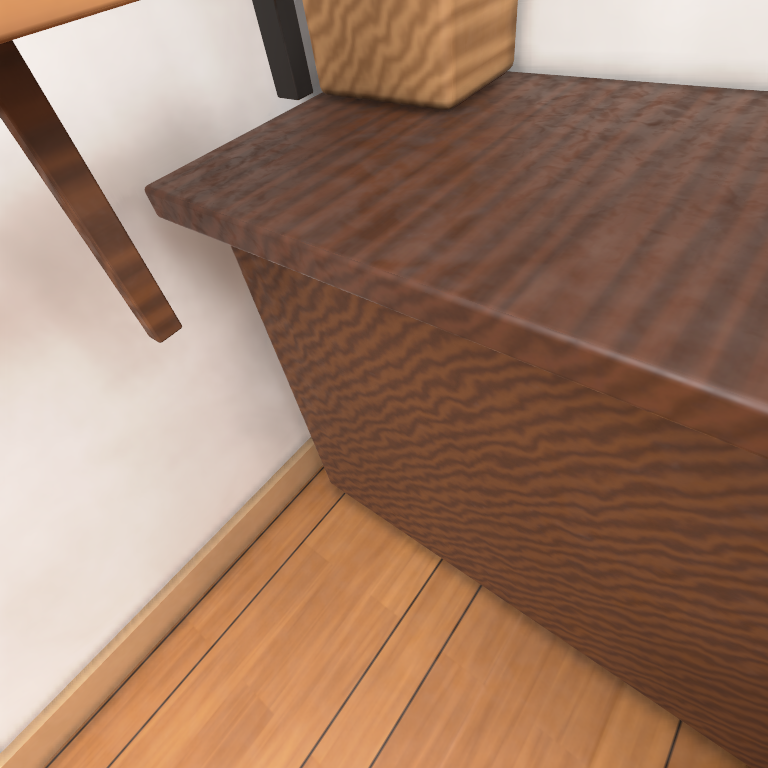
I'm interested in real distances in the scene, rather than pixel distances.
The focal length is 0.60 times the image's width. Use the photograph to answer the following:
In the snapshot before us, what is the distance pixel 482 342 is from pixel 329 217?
0.291 meters

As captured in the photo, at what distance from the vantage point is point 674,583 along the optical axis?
0.734 meters

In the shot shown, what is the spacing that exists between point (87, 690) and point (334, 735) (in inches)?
25.28

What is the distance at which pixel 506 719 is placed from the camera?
3.696ft

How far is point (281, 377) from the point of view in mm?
1362

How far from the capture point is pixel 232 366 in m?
1.198

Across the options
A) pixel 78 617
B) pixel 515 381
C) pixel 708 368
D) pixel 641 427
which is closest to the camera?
pixel 708 368

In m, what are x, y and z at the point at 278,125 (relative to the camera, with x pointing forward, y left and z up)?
(0.914, 0.205, 0.501)

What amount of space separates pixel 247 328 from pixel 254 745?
1028 millimetres

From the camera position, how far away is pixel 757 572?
1.982 ft

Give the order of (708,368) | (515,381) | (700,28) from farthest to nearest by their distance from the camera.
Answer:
(700,28), (515,381), (708,368)

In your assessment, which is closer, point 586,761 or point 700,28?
point 700,28

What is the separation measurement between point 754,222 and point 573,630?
968 mm

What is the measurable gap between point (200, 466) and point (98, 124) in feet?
2.627

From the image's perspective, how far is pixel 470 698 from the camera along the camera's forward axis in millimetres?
1163

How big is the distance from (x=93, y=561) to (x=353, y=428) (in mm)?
676

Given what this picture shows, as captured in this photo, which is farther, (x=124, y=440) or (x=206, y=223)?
(x=124, y=440)

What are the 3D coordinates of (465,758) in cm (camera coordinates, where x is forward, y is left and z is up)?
(108.9, -18.8, -86.5)

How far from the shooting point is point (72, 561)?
105.2 cm

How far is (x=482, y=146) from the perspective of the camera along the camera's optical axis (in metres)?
0.735

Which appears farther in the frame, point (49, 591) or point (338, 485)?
point (338, 485)

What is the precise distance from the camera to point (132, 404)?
3.333 ft

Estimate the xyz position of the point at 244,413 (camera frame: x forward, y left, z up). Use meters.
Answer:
(1.300, 0.384, -0.081)
